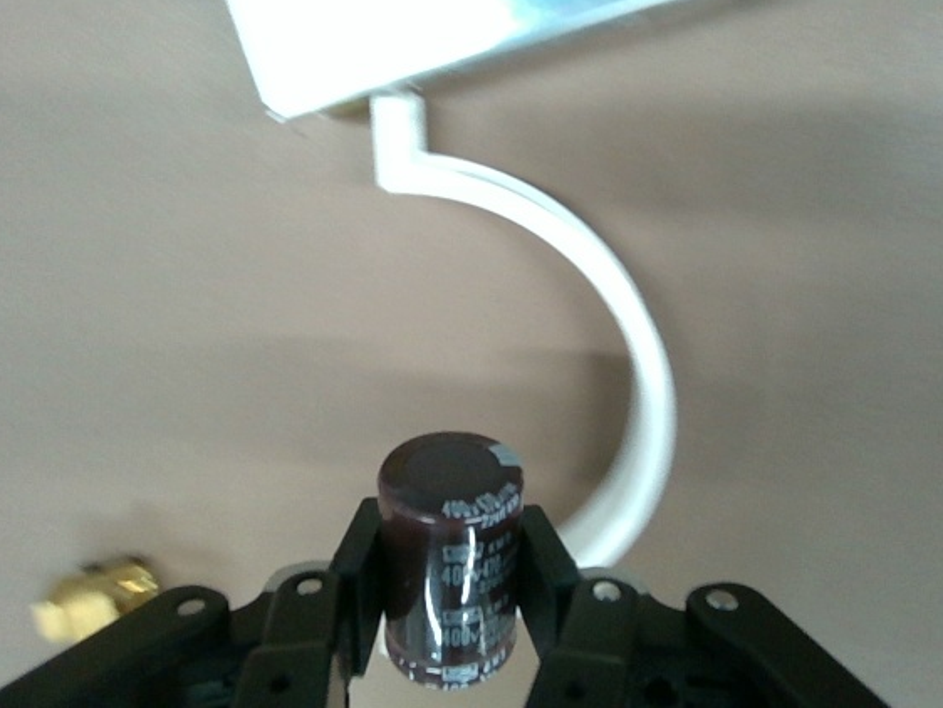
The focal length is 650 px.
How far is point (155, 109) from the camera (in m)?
0.21
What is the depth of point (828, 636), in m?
0.25
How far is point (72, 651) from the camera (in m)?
0.10
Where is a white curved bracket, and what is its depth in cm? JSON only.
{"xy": [646, 351], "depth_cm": 19.2}
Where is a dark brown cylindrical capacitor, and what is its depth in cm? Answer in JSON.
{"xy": [452, 559], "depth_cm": 12.4}
